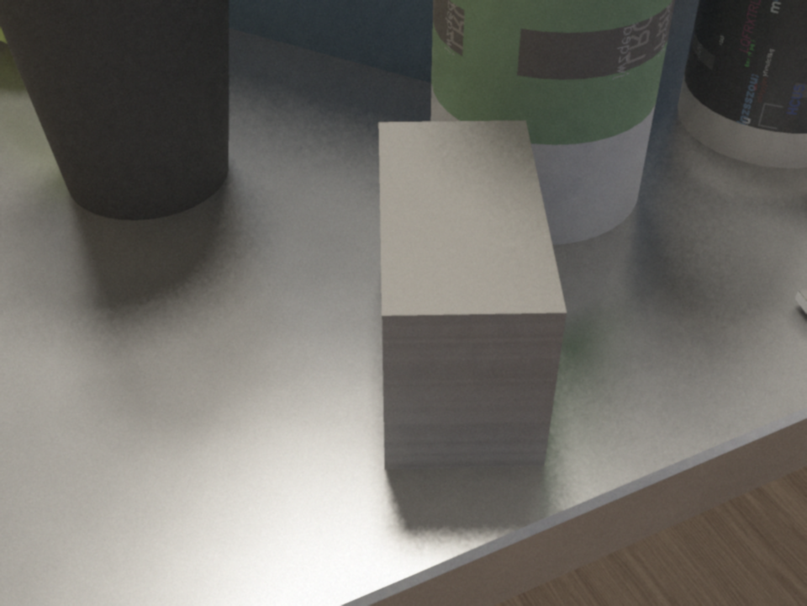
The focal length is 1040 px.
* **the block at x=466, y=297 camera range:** 25 cm.
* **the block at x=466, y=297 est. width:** 4 cm.
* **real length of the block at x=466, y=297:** 10 cm.
